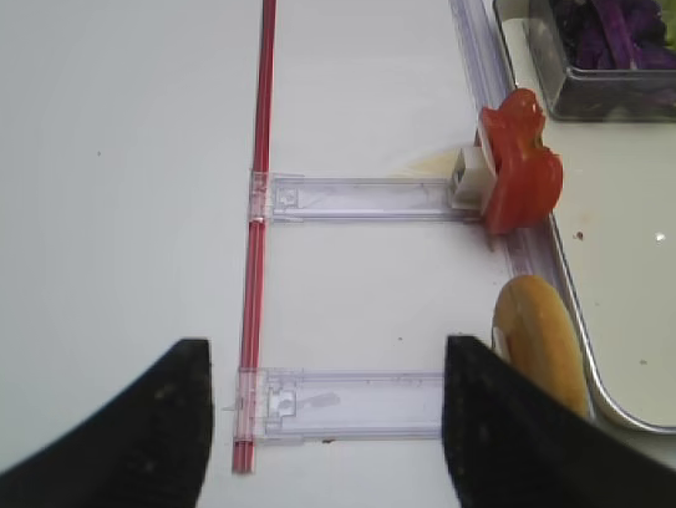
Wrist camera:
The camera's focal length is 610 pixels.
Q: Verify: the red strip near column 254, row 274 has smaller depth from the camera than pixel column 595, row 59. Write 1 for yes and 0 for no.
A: 1
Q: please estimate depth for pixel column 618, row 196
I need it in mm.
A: around 419 millimeters
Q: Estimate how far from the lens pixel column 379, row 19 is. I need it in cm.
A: around 51.0 centimeters
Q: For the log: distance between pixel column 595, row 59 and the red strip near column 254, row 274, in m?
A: around 0.293 meters
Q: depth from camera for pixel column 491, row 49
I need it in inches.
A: around 19.4 inches
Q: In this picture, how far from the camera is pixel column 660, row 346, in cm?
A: around 36.1 centimeters
